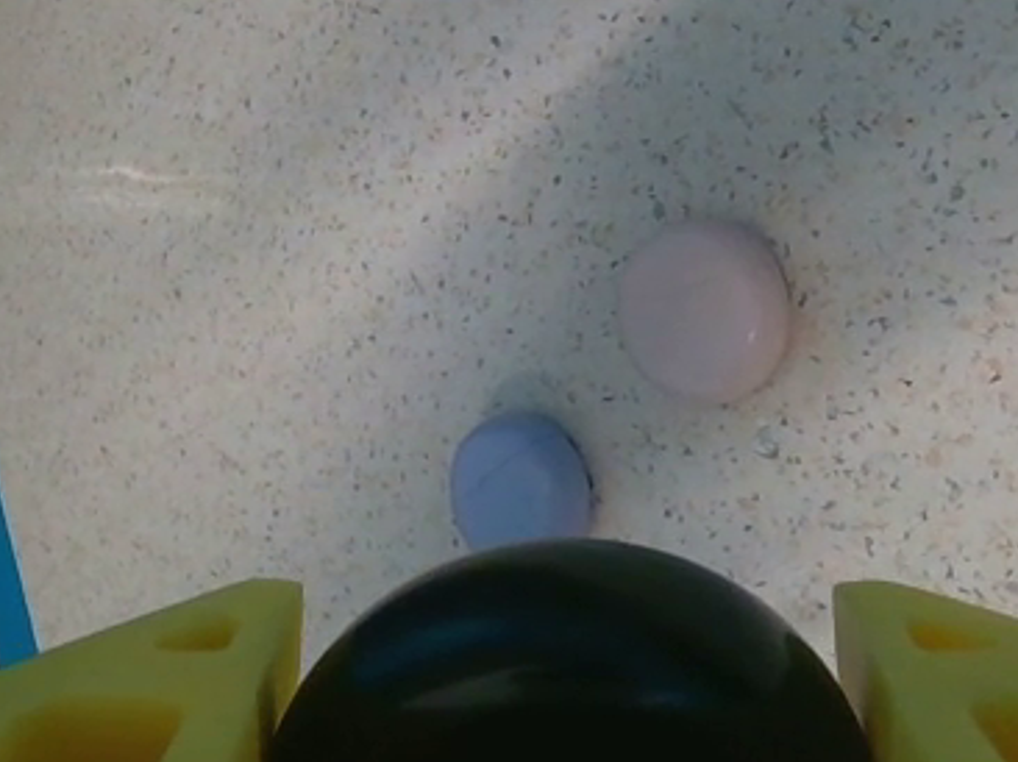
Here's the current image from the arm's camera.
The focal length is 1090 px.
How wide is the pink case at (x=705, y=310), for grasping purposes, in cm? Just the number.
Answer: 4.8
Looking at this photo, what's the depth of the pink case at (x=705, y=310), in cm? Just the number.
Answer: 28.1
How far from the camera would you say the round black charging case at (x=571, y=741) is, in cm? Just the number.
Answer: 7.7
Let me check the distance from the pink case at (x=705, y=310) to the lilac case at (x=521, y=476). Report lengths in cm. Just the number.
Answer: 8.2
